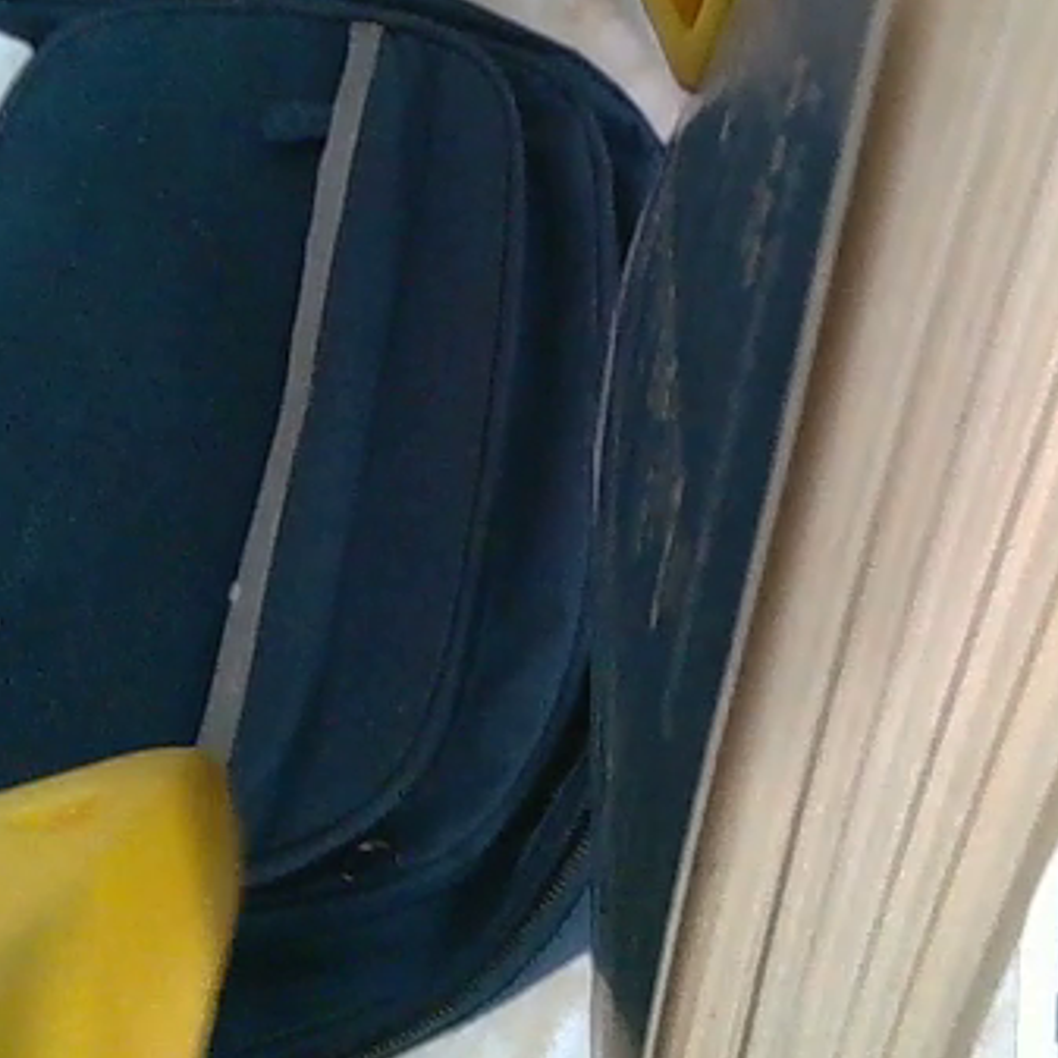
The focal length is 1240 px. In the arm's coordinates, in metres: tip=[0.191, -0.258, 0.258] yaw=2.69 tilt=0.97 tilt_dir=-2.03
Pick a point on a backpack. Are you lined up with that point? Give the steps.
Backpack: pixel (139, 259)
Going straight down, the gripper lands at: (646, 980)
Offset right in the picture ≈ -0.137 m
Offset up in the picture ≈ 0.173 m
Picture right, in the arm's axes = (cos(yaw), sin(yaw)) = (cos(2.69), sin(2.69)) = (-0.900, 0.436)
Picture up, in the arm's axes = (-sin(yaw), cos(yaw)) = (-0.436, -0.900)
Move = offset right * picture right + offset up * picture up = -0.137 * (-0.900, 0.436) + 0.173 * (-0.436, -0.900) = (0.048, -0.215) m
New position = tip + move = (0.191, -0.258) + (0.048, -0.215) = (0.239, -0.473) m
Length of the move = sqrt(0.048^2 + (-0.215)^2) = 0.220 m
Lined up (within 0.02 m)? 0.220 >= 0.02, so no
